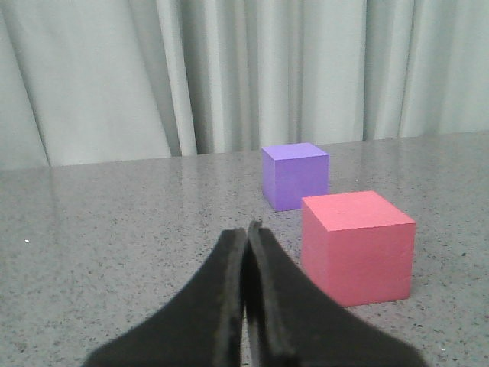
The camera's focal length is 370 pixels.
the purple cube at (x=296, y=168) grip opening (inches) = 3.0
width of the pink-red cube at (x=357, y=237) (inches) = 3.1
